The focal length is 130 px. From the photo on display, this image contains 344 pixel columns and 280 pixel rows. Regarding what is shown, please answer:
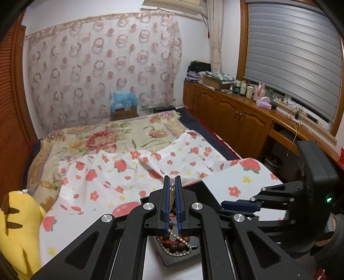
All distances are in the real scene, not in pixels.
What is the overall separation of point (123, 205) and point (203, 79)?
1.843 m

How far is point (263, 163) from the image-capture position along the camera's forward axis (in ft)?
4.058

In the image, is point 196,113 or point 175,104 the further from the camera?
point 175,104

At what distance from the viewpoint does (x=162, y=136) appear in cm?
102.6

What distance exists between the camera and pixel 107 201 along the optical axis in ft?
1.461

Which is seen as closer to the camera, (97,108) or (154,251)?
(154,251)

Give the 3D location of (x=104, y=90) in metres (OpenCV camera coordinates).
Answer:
(-0.929, -0.695, 1.611)

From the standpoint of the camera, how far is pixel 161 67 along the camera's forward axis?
1.781 metres

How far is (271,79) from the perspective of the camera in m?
1.206

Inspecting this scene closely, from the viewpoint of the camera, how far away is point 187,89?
207.2cm

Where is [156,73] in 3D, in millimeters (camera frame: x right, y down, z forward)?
(-223, -980, 1808)

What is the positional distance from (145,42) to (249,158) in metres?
1.901

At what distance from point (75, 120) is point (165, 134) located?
145.5cm

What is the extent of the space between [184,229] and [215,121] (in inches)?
68.41

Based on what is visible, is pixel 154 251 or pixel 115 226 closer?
pixel 115 226

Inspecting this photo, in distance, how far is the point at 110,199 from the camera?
0.454 meters

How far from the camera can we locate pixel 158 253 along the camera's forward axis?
0.571 ft
